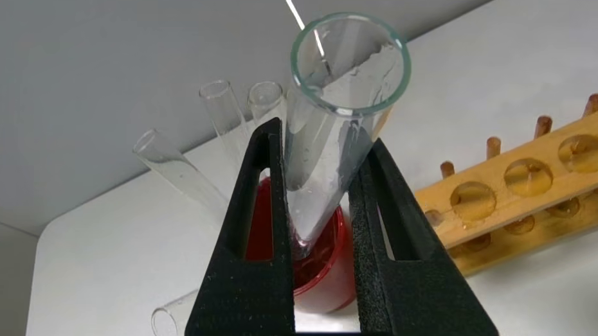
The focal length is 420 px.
Judging by eye, the wooden tube rack at pixel x=564, y=175 is 9 inches from the camera.
Seen from the camera, of the point at x=545, y=96 and the dark red cup at pixel x=329, y=268 the further one is the point at x=545, y=96.
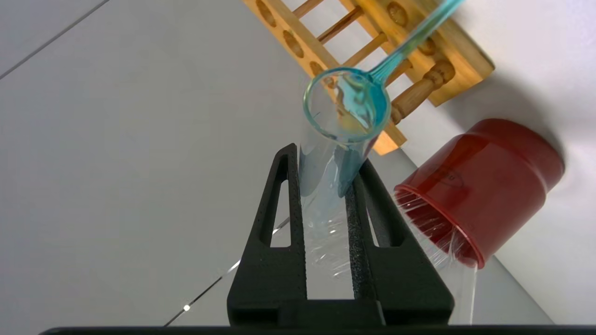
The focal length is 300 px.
Judging by eye, the point at x=441, y=196 is 8 inches from the camera.
Seen from the camera, of the point at x=240, y=120 and the point at x=546, y=82 the further one is the point at x=240, y=120.
